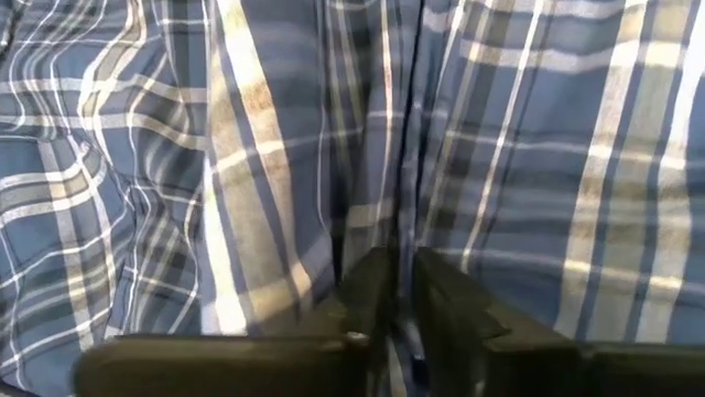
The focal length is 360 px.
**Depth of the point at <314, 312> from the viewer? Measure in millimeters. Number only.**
65

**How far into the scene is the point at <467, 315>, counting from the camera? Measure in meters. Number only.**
0.064

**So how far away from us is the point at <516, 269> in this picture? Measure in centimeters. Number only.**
9.0

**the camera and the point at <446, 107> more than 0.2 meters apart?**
nope

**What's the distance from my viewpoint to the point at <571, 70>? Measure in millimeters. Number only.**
88

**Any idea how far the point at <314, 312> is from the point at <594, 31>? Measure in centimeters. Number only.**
9.3

